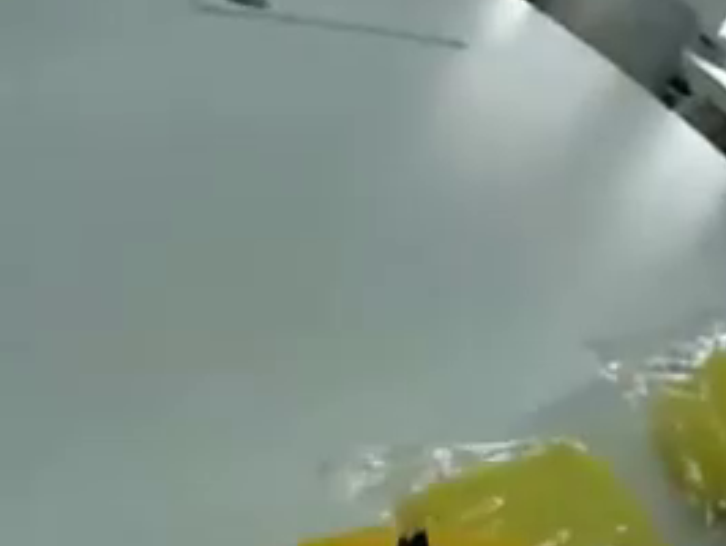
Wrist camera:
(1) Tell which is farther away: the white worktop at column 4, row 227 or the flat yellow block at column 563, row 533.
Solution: The white worktop
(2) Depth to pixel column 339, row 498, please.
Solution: 0.170 m
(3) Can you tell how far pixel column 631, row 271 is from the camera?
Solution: 0.350 m
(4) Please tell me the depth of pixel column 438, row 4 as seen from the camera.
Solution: 0.674 m
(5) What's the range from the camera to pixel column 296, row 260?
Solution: 0.240 m
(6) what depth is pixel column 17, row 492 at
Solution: 0.131 m
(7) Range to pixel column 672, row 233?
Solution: 0.425 m
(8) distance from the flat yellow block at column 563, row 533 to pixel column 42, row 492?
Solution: 0.143 m
